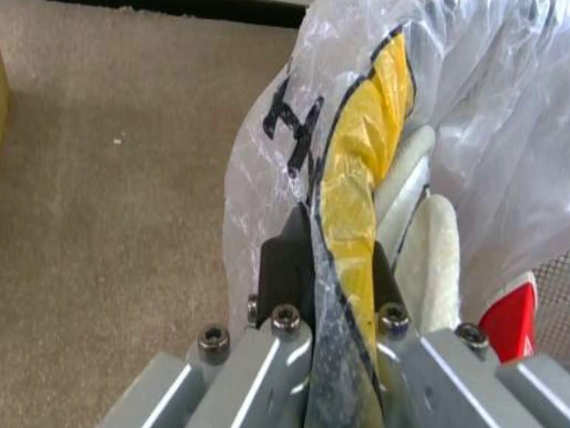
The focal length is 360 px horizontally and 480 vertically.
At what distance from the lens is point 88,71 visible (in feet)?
2.34

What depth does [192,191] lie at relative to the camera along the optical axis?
613 millimetres

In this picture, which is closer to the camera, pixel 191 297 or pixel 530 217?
pixel 530 217

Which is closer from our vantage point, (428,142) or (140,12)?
(428,142)

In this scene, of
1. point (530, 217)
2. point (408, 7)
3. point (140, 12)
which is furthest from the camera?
point (140, 12)

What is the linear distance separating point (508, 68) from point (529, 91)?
0.02 metres

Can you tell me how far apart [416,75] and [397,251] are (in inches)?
2.20

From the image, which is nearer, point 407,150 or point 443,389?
point 443,389

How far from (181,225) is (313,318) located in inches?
19.56

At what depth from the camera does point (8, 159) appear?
1.808ft

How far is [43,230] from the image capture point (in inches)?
19.72

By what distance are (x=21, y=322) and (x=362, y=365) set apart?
1.585 ft

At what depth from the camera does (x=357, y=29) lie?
0.14m

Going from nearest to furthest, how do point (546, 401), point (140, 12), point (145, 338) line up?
point (546, 401)
point (145, 338)
point (140, 12)

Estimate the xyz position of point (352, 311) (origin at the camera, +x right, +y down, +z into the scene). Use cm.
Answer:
(1.8, 2.0, 9.8)

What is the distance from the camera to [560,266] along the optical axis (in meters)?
0.22

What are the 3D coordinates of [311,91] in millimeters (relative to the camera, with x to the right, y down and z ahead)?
(10, -35, 138)

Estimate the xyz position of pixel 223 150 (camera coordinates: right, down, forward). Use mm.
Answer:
(-118, -89, 688)

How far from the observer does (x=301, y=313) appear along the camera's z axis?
10.3 centimetres

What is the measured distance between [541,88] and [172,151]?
0.58 meters

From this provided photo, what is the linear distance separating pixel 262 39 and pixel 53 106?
1.719 feet

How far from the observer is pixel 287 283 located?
0.11 metres

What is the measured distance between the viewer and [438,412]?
8.2cm
